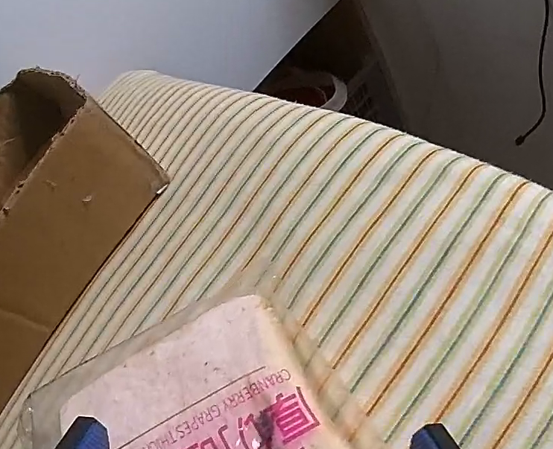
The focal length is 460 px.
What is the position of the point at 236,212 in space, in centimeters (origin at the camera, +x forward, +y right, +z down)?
(19.6, -1.7, -0.5)

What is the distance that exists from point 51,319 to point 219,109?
0.456 ft

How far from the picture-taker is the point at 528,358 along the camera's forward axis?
0.375ft

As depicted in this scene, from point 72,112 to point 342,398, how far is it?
252 mm

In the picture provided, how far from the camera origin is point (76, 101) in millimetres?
227

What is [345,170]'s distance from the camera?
0.18m

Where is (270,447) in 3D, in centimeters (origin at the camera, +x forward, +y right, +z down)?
(9.9, -0.1, 5.2)

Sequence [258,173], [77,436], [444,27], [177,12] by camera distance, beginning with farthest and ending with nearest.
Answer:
1. [444,27]
2. [177,12]
3. [258,173]
4. [77,436]

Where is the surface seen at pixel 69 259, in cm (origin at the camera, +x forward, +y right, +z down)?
(20.0, -9.7, 1.4)

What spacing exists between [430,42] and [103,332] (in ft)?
1.66

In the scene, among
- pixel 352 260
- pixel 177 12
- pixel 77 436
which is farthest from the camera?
pixel 177 12

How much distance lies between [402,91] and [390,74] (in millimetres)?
31

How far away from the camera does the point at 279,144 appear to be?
8.02 inches

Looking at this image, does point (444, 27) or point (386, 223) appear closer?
point (386, 223)

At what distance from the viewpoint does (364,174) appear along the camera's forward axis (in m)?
0.17

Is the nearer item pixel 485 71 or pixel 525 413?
pixel 525 413

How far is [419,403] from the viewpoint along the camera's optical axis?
0.12 metres

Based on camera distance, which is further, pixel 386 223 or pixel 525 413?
pixel 386 223

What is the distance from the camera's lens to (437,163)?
0.538ft

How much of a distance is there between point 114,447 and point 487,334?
11.2 cm

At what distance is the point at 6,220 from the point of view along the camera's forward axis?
0.550 feet

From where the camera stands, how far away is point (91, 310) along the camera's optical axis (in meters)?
0.20

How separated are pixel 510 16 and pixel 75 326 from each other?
0.48 metres
